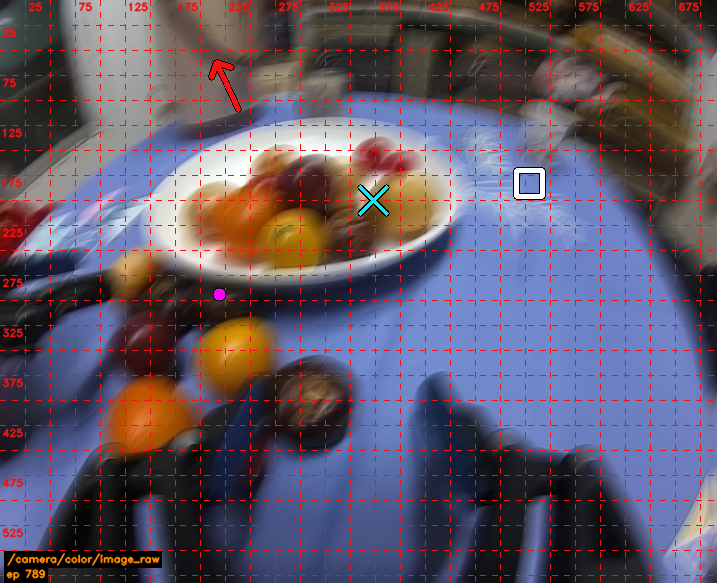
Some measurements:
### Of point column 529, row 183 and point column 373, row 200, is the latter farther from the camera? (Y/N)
N

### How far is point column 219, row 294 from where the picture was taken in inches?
5.5

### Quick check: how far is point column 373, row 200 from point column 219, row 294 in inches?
4.3

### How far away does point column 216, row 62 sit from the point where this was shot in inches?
12.5

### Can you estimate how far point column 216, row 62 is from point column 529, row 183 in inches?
18.3

